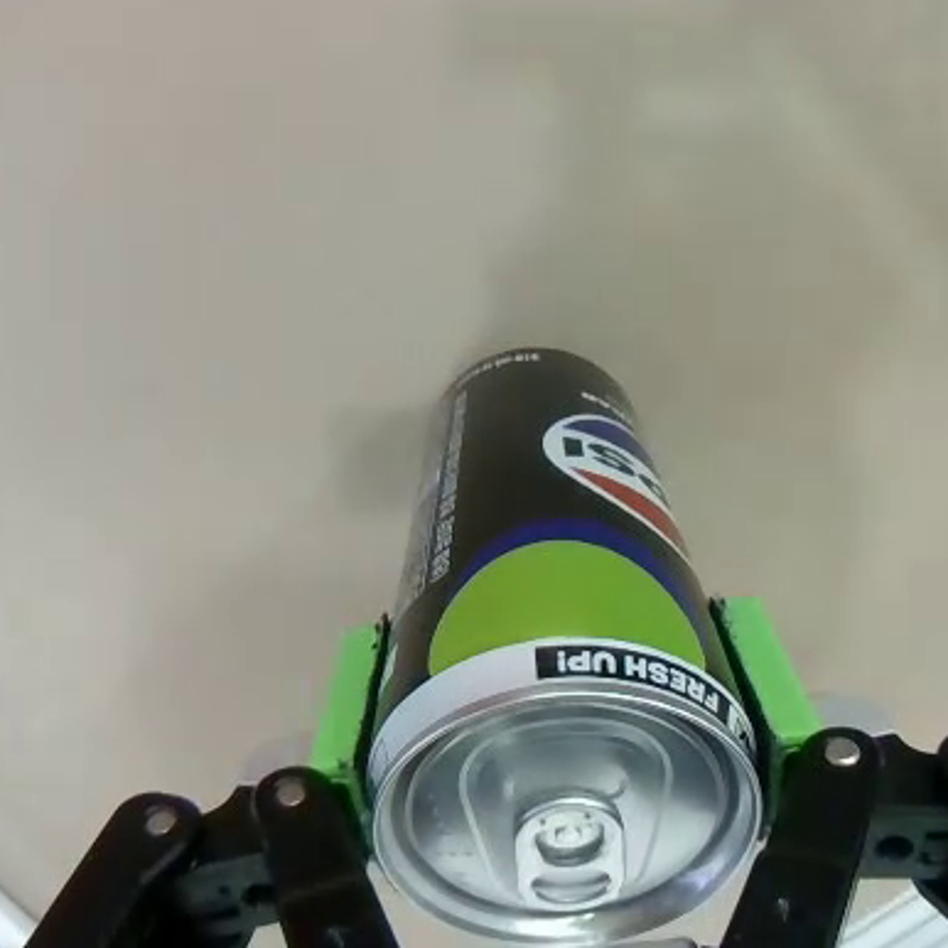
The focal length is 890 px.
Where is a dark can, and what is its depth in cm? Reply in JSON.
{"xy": [561, 755], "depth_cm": 10.8}
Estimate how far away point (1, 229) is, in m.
0.24
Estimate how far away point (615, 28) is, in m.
0.23
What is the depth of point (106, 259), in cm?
24.4
